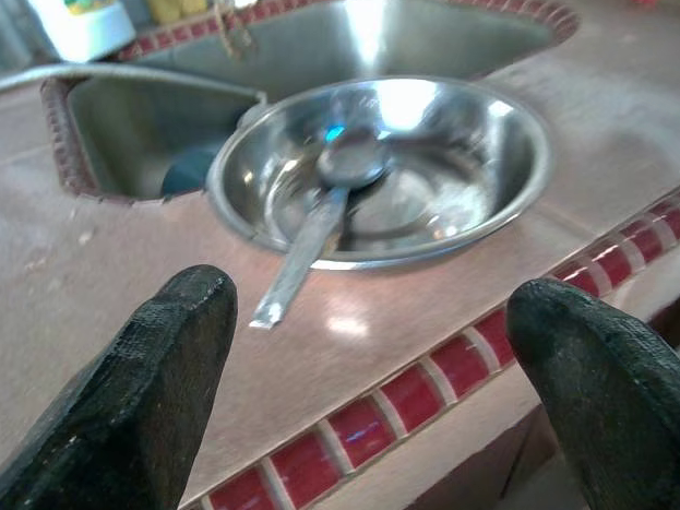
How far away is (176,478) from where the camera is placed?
71 millimetres

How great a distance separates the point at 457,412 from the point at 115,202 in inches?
8.37

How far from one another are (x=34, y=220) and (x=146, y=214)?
0.232ft

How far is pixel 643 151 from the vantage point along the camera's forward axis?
219 mm

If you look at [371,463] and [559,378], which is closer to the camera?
[559,378]

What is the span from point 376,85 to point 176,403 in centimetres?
21.8

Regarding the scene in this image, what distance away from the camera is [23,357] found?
0.176 meters

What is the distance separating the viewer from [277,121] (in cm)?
23.6

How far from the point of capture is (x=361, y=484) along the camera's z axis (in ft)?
0.476

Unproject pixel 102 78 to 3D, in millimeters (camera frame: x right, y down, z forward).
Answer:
(-249, -185, 454)

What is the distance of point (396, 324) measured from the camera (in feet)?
0.536

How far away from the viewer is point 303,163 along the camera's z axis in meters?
0.238

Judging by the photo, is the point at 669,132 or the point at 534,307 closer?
the point at 534,307

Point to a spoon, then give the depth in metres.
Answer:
[317,229], 0.192 metres

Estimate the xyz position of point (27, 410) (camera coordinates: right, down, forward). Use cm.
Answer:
(-11.3, 5.6, 15.8)

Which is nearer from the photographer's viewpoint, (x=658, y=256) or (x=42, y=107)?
(x=658, y=256)

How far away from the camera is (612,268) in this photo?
17.4cm

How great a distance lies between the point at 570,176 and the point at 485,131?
4.6cm
